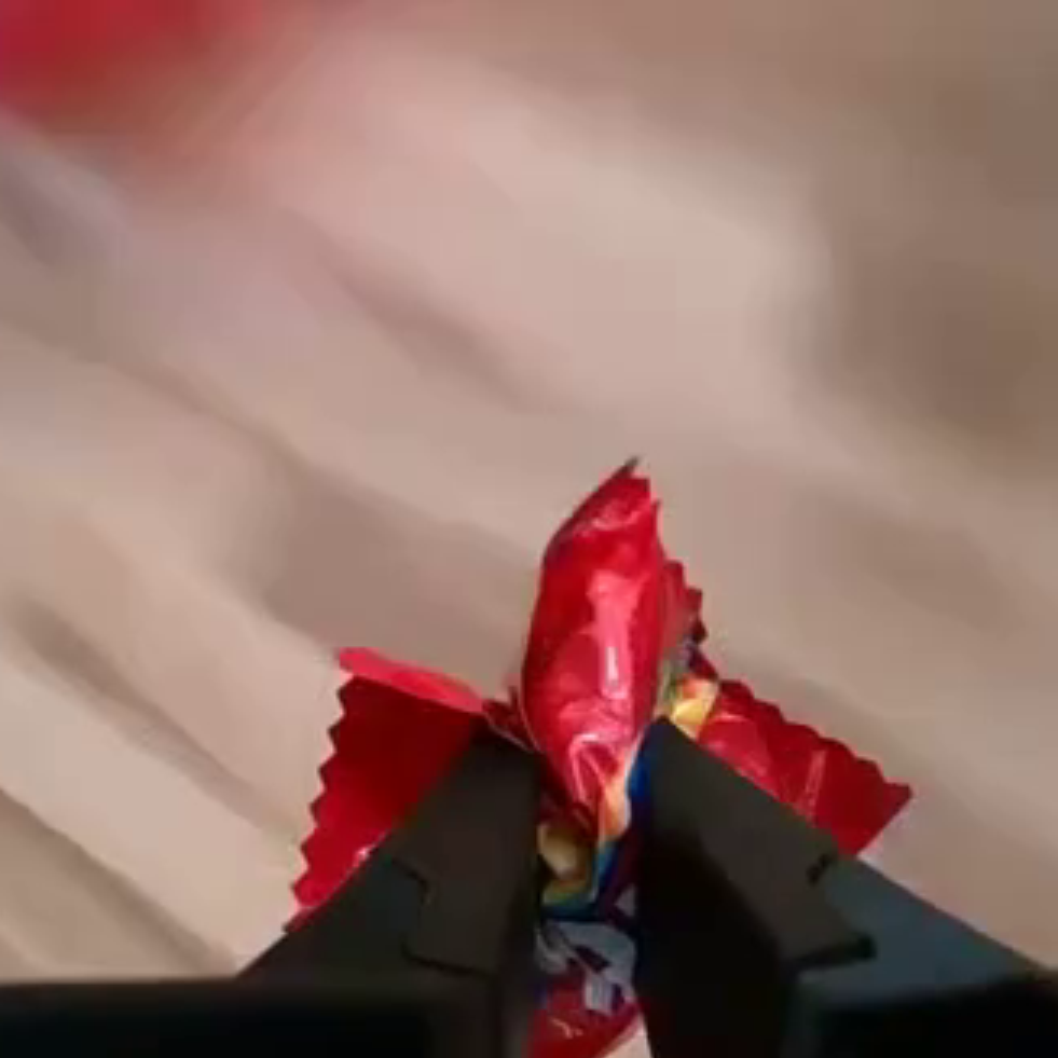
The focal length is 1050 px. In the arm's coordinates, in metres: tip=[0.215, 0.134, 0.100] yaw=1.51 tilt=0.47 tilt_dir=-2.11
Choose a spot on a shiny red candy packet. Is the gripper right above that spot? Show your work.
Shiny red candy packet: at (606, 661)
Going straight down, the gripper lands at: (775, 597)
Gap right in the image ≈ 0.007 m (measured in the arm's xy plane; from this camera angle, the point appears left of the landing spot)
Gap up in the image ≈ 0.014 m (measured in the arm's xy plane; from this camera angle, the point appears below the landing spot)
Image right, in the arm's axes = (cos(yaw), sin(yaw)) = (cos(1.51), sin(1.51)) = (0.061, 0.998)
Image up, in the arm's axes = (-sin(yaw), cos(yaw)) = (-0.998, 0.061)
Move = gap right × image right + gap up × image up = 0.007 × (0.061, 0.998) + 0.014 × (-0.998, 0.061) = (-0.014, 0.008) m
Target = tip + move = (0.215, 0.134) + (-0.014, 0.008) = (0.201, 0.142) m
Length of the move = √((-0.014)² + 0.008²) = 0.016 m
Lined up (within 0.02 m)? 0.016 < 0.02, so yes
